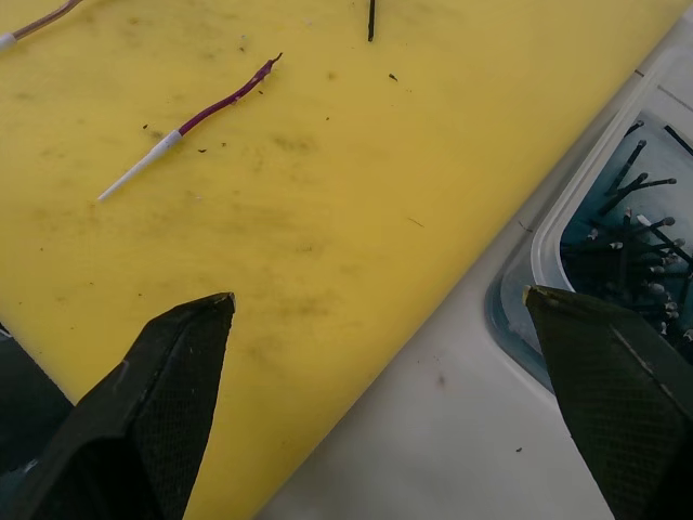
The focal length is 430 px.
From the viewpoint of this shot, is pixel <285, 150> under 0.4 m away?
Yes.

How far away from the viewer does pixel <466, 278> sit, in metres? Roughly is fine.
0.19 m.

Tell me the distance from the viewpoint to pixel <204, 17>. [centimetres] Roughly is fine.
22 cm.

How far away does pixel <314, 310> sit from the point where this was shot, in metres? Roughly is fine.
0.17 m.

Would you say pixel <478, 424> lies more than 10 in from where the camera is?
No.

